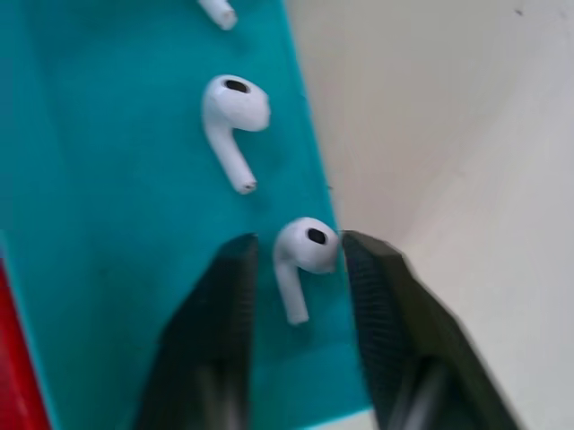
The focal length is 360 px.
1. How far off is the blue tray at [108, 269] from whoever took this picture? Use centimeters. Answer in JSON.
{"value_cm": 9.8}
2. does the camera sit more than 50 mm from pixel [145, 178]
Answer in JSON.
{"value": true}
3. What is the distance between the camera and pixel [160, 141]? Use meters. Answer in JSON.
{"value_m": 0.103}
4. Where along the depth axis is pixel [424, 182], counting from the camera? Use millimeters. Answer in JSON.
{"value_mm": 117}
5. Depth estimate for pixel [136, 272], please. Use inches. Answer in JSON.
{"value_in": 3.9}
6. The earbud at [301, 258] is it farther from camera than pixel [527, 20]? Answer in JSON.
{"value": false}
